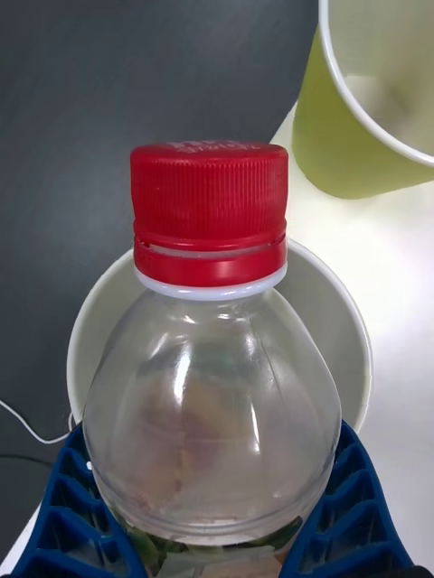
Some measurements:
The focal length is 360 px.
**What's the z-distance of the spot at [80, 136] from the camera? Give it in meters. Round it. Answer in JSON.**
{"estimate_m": 1.07}

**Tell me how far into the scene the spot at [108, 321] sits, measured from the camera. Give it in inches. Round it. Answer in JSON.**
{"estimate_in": 11}

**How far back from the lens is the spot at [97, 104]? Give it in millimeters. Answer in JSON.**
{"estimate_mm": 1057}

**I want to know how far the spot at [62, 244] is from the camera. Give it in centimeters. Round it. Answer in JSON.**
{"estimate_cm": 111}

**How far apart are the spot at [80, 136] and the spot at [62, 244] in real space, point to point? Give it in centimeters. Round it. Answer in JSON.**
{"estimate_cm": 33}

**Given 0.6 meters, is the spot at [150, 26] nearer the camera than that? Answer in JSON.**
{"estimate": false}

